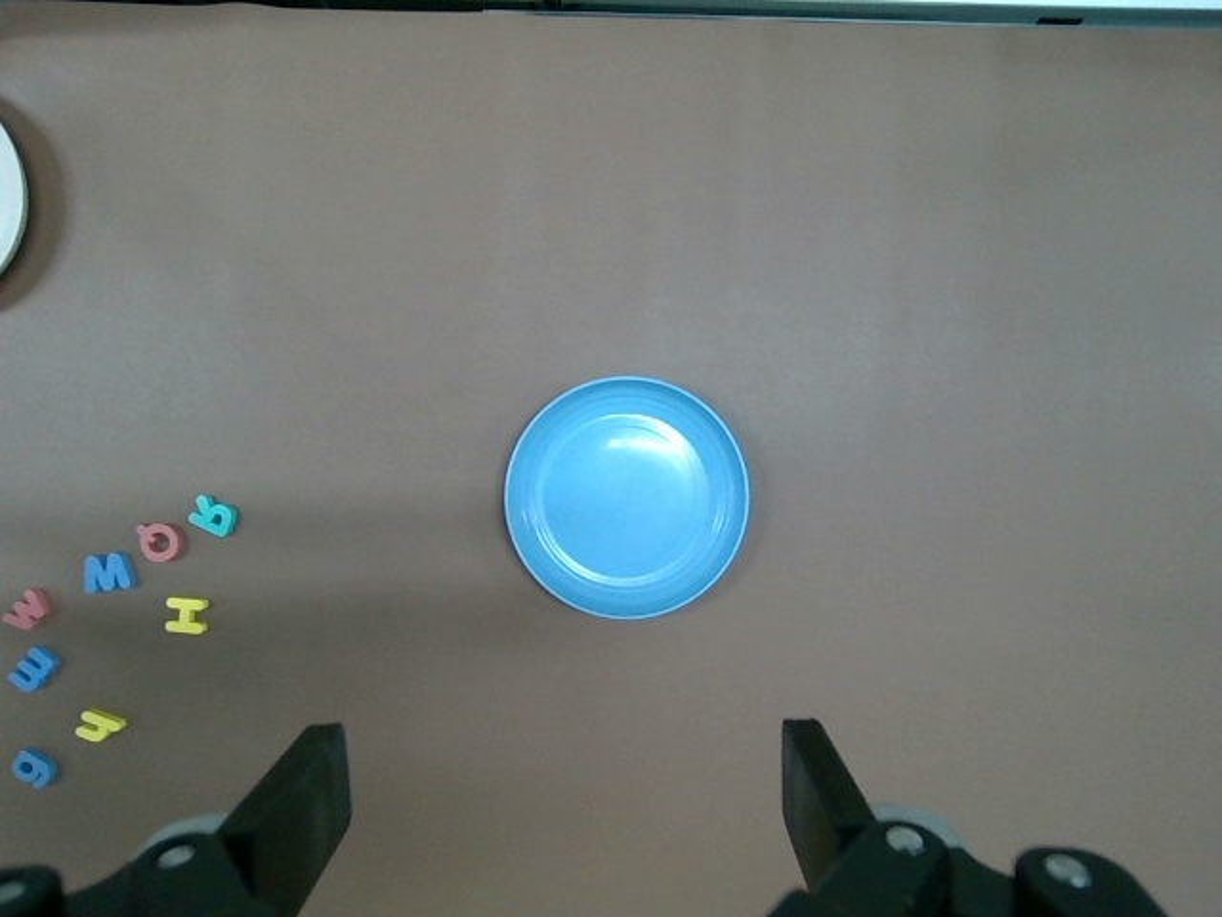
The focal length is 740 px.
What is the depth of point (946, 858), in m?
0.100
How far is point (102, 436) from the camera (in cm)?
62.5
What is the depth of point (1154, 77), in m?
0.607
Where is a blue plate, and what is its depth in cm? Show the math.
Location: (625, 478)
Edge pixels: (505, 497), (747, 497)
Span in the image = 747 − 505 = 242 px
Real span ≈ 19.7 cm
Depth = focal length × real span ÷ span in the image = 740 × 19.7 ÷ 242 = 60.2 cm
